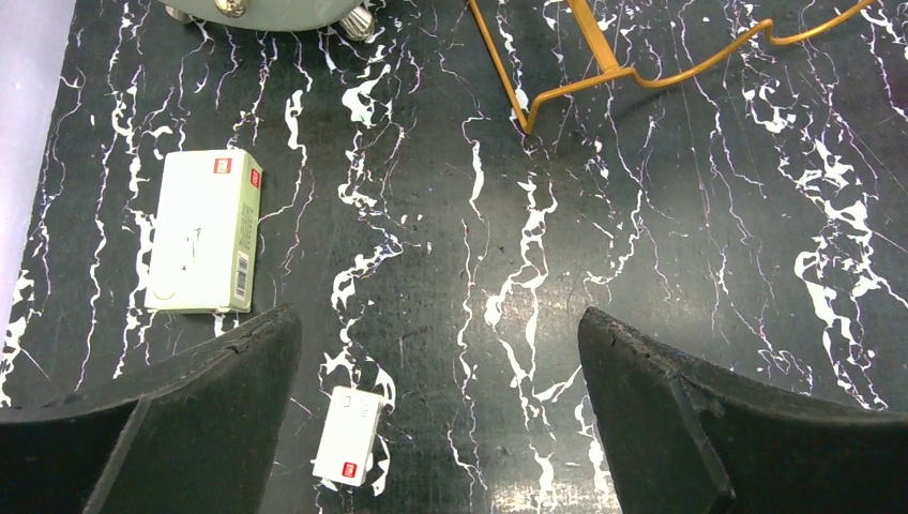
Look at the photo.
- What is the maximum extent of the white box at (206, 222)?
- 0.113 m.
